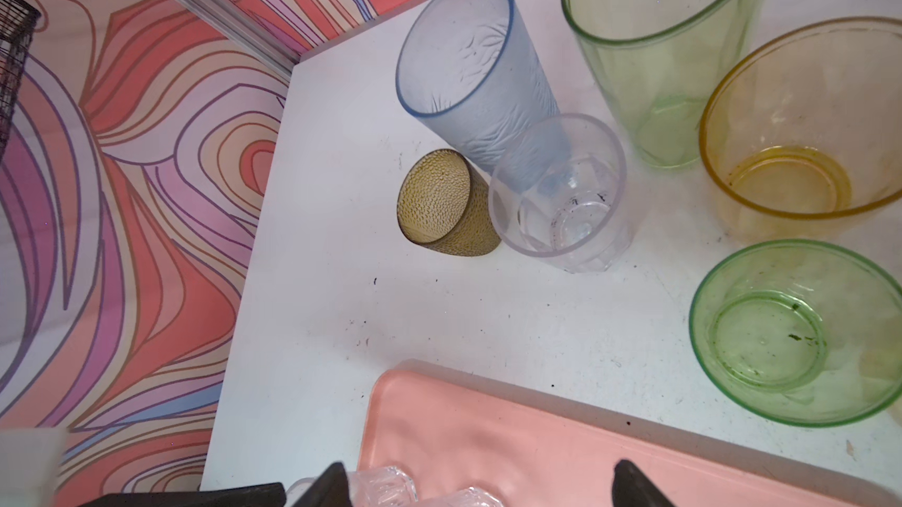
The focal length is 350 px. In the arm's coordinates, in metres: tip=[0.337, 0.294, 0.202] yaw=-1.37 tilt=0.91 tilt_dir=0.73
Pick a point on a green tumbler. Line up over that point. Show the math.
Green tumbler: pixel (803, 336)
Where the gripper would land: (615, 422)
Gap right in the image: about 0.109 m
Gap up in the image: about 0.048 m
Image right, in the arm's axes = (cos(yaw), sin(yaw)) = (cos(-1.37), sin(-1.37)) = (0.199, -0.980)
Image up, in the arm's axes = (-sin(yaw), cos(yaw)) = (0.980, 0.199)
Move = gap right * image right + gap up * image up = 0.109 * (0.199, -0.980) + 0.048 * (0.980, 0.199) = (0.069, -0.097) m
New position = tip + move = (0.337, 0.294) + (0.069, -0.097) = (0.406, 0.197) m
Distance to move = sqrt(0.069^2 + (-0.097)^2) = 0.119 m
Lined up before the move (within 0.02 m)? 0.119 >= 0.02, so no
